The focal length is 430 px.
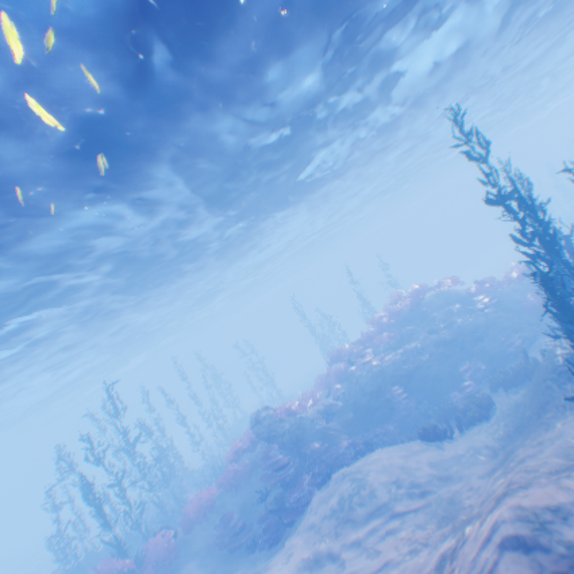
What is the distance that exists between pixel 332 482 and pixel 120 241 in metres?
12.3

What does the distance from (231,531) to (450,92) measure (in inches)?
932

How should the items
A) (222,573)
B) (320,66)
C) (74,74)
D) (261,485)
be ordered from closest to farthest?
(74,74) → (320,66) → (222,573) → (261,485)

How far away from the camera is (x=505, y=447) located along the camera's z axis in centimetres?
1157

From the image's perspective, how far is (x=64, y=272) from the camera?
58.2 ft

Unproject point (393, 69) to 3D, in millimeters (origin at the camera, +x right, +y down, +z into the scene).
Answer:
(4169, -8498, 16514)

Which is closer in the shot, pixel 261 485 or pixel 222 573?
pixel 222 573

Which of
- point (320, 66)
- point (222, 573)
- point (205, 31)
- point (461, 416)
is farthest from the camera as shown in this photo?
point (461, 416)

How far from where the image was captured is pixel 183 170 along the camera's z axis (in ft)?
49.2

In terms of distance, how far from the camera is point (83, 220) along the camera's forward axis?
1449cm

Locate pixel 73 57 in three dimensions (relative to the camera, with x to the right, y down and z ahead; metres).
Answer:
(-4.05, -4.38, 8.19)

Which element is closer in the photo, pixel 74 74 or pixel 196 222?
pixel 74 74

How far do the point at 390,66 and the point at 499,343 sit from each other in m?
12.7

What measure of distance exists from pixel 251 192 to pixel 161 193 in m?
6.13

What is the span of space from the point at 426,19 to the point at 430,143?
20.1 metres

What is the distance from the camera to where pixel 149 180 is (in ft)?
47.0

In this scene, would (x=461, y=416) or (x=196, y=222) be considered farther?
(x=196, y=222)

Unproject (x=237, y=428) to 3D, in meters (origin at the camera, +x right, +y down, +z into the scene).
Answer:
(-4.62, 13.15, 40.82)

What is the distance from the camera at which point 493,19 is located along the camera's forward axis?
17.2 meters

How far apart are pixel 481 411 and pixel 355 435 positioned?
17.9 feet

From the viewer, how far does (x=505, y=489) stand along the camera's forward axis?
22.1 ft

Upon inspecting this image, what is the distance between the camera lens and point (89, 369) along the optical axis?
150ft

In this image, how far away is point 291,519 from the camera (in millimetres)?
14750
